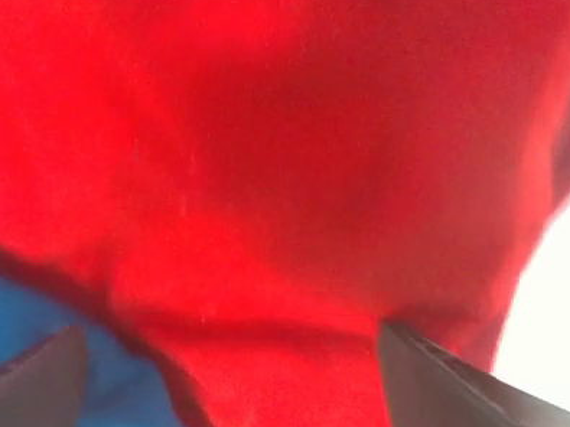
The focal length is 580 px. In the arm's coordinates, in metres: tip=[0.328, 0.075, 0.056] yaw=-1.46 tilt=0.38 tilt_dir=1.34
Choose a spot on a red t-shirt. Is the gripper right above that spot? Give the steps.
Red t-shirt: at (246, 139)
Where the gripper would land: (245, 306)
Gap right in the picture ≈ -0.003 m
Gap up in the picture ≈ 0.047 m
Picture right, in the arm's axes = (cos(yaw), sin(yaw)) = (cos(-1.46), sin(-1.46)) = (0.111, -0.994)
Picture up, in the arm's axes = (-sin(yaw), cos(yaw)) = (0.994, 0.111)
Move = gap right × picture right + gap up × picture up = -0.003 × (0.111, -0.994) + 0.047 × (0.994, 0.111) = (0.046, 0.008) m
Target = tip + move = (0.328, 0.075) + (0.046, 0.008) = (0.374, 0.083) m
Length of the move = √(0.046² + 0.008²) = 0.047 m
Lined up (within 0.02 m)? 0.047 ≥ 0.02, so no
